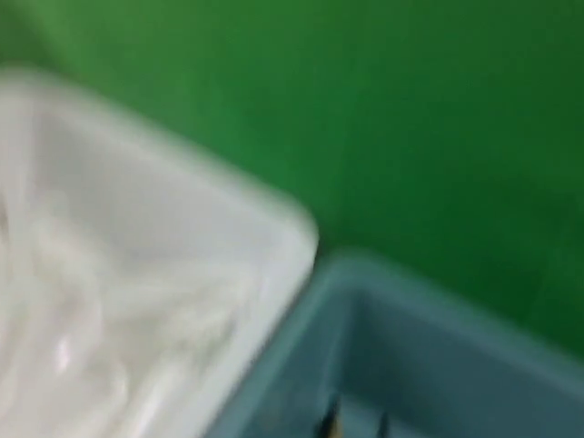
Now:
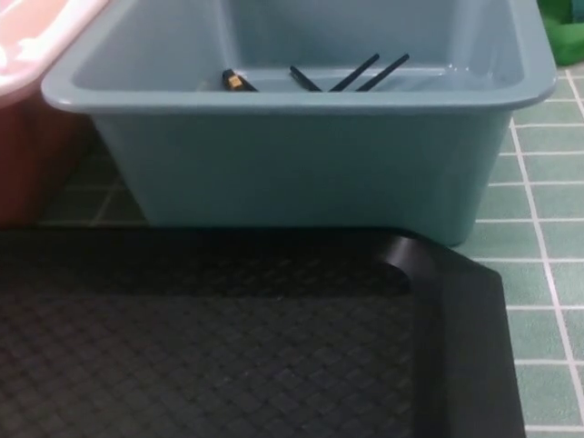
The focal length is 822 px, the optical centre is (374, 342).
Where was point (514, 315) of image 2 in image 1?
out of view
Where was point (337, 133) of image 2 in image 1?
out of view
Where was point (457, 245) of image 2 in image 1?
out of view
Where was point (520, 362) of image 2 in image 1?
out of view
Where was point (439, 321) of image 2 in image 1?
out of view
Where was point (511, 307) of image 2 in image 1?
out of view
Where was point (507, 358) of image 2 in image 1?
out of view
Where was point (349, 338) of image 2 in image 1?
out of view
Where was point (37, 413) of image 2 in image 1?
out of view
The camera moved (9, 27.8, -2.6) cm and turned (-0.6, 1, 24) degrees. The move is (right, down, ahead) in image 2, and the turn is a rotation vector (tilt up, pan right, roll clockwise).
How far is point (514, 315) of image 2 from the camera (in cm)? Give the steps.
Match in image 1: out of view, so can't triangulate
Depth ≈ 38.1 cm
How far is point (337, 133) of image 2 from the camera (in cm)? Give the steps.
Match in image 1: out of view, so can't triangulate
Depth ≈ 36.0 cm
